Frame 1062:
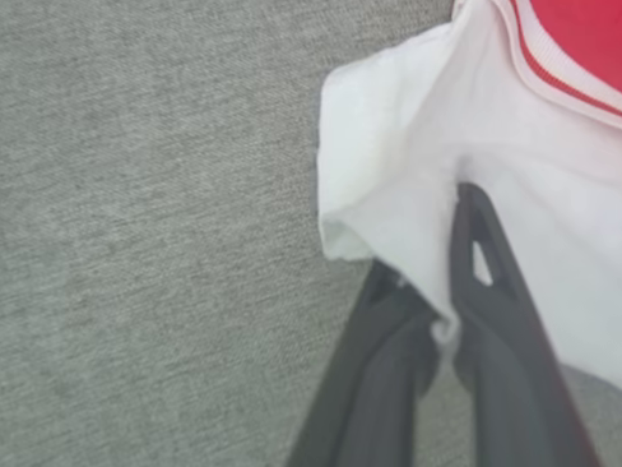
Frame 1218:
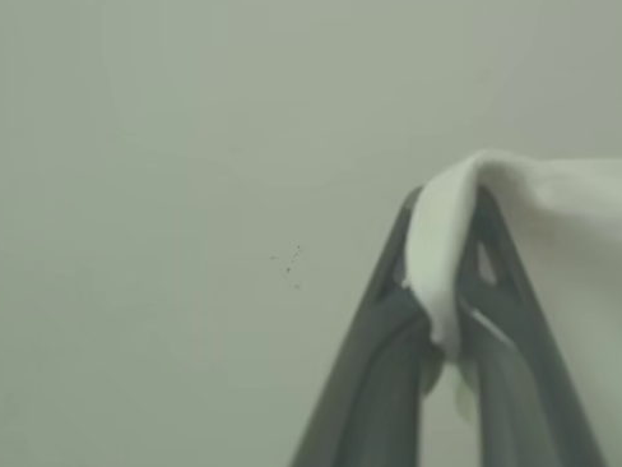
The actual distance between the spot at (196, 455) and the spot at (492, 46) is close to 15.9 in.
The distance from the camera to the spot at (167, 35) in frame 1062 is 7.0 in.
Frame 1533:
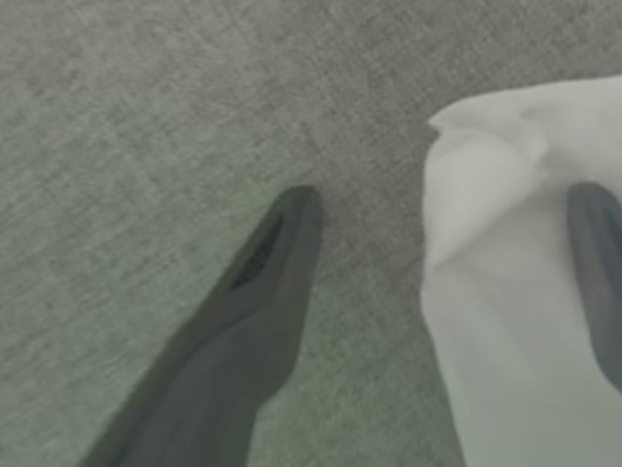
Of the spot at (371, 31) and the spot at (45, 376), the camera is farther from the spot at (45, 376).
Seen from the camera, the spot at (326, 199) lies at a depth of 4.2 in.
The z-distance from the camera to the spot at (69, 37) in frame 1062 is 7.1 in.
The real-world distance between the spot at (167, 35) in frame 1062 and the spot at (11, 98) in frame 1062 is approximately 1.6 in.
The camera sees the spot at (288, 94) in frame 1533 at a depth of 4.1 in.
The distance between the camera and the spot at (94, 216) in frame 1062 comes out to 6.8 in.
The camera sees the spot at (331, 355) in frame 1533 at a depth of 4.3 in.
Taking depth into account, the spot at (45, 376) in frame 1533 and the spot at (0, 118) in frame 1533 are 1.8 in apart.
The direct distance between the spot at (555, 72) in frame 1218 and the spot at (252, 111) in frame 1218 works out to 10.5 in.
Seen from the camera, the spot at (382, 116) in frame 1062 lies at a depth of 6.4 in.
